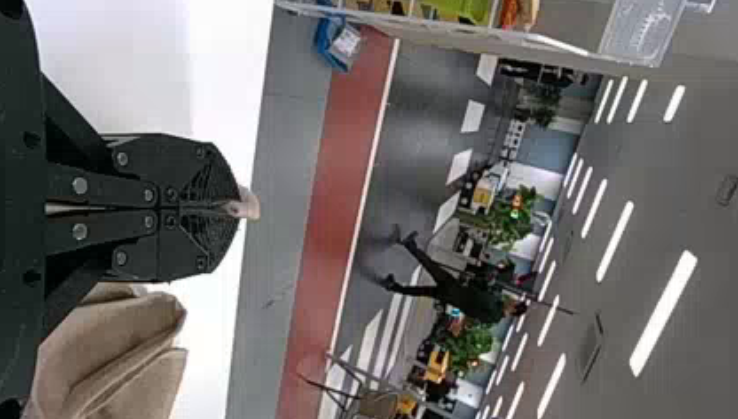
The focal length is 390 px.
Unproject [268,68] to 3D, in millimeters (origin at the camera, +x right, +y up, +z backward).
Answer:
(-447, 631, -1705)

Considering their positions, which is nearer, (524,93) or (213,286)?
(213,286)

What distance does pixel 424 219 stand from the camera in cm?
595.4

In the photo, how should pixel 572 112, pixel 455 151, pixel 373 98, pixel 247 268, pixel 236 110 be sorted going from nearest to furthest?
pixel 236 110
pixel 247 268
pixel 373 98
pixel 455 151
pixel 572 112

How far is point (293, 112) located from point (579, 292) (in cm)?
658.8

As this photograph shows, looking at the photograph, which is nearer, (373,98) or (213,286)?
(213,286)

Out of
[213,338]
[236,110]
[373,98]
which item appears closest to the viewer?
[236,110]

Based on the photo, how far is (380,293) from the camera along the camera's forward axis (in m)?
4.815

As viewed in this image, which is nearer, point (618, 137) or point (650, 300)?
point (650, 300)

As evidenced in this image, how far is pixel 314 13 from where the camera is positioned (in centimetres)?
164.7

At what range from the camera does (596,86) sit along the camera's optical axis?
38.987 feet

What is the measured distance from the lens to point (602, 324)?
5.036m

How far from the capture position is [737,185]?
3.060 metres

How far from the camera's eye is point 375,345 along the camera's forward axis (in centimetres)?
538.1

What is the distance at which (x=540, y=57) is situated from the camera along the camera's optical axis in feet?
7.357

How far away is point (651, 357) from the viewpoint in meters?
3.445

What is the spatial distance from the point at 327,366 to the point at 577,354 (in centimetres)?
397.1

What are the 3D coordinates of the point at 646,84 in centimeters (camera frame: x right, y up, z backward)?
(509.3, 229.9, -698.4)

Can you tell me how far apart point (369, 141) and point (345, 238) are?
32.50 inches

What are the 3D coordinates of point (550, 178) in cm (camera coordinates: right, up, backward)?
(577.7, 99.1, -1217.7)

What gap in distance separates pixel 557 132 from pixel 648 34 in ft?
40.760

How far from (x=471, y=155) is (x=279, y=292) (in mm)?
6687

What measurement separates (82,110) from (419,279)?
6957mm
